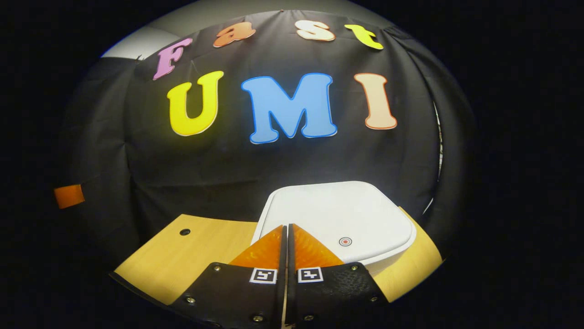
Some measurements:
Measure how far the wooden table at (x=182, y=256) and the bin at (x=388, y=256) are from each other. Roughly is fine.
563 mm
When you look at this photo, can you tell me which of the two, the bin at (x=388, y=256) or the black cloth wall at (x=182, y=173), is positioned farther away from the camera that took it?
the black cloth wall
Work out how far the spot at pixel (x=361, y=72) is from the camera's viewpoint. Roughly is fine.
416 mm
What distance separates the spot at pixel (x=245, y=171) from the camera? Roughly is fine.
551 mm
What margin of depth does the spot at pixel (x=357, y=137) have over the spot at pixel (x=374, y=251)? Roughly is fine.
386 mm
What's the as-the-crow-flies distance from the black cloth wall at (x=182, y=173) to the spot at pixel (x=197, y=180)? Roughly is fine.
92 mm
